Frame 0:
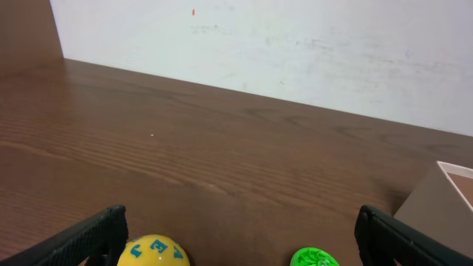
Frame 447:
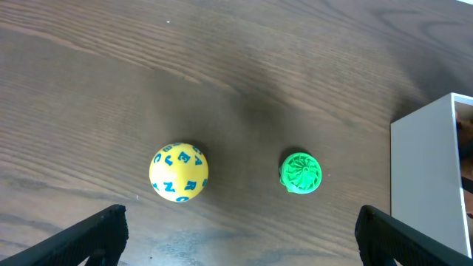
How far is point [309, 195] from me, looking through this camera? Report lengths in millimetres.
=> 320 mm.
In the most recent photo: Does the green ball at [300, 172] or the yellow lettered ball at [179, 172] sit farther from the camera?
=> The green ball.
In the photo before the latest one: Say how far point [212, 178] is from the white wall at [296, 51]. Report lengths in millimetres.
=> 355 mm.
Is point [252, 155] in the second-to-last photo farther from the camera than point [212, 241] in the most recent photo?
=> Yes.
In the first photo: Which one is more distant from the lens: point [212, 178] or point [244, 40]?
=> Point [244, 40].
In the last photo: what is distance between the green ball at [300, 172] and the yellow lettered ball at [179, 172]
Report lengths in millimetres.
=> 150 mm.
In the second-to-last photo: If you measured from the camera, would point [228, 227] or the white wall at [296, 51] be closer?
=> Point [228, 227].
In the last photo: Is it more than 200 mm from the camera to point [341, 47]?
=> Yes.
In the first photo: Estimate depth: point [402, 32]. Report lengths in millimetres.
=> 487 mm.
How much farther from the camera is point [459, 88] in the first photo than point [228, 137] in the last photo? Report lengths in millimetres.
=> 195 mm.
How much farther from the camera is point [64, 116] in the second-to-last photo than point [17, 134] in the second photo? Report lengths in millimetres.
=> 112 mm.
